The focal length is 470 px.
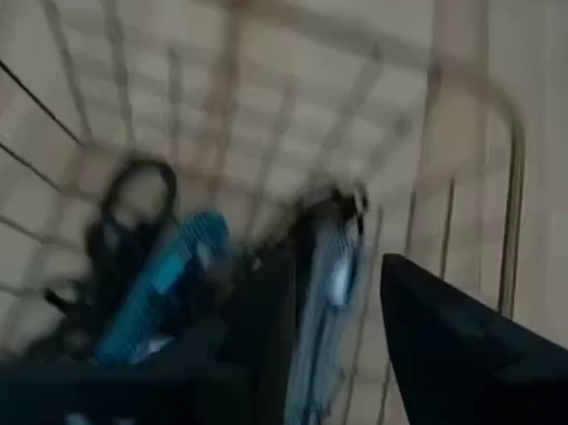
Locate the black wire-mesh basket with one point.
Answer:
(474,211)

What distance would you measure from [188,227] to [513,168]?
0.23 metres

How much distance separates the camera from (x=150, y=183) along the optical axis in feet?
0.90

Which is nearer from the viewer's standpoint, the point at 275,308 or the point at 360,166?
the point at 275,308

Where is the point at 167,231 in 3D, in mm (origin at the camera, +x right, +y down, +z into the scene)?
(-58, 9, 240)

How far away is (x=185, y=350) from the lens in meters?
0.06

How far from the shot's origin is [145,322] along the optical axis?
214 millimetres

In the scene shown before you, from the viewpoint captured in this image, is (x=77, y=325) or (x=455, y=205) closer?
(x=77, y=325)

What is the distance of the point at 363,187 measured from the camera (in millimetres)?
294

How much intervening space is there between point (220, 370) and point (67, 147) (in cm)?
24.9

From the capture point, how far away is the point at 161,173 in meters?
0.28

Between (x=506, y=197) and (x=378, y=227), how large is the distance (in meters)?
0.10

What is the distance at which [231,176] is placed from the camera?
0.926 ft

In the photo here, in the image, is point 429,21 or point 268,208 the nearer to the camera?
point 268,208

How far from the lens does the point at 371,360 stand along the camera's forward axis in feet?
0.87

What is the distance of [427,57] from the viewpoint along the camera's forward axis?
0.34 m

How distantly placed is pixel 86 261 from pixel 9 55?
13.6cm

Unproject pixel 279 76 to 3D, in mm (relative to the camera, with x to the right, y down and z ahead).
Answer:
(-3, -90, 309)
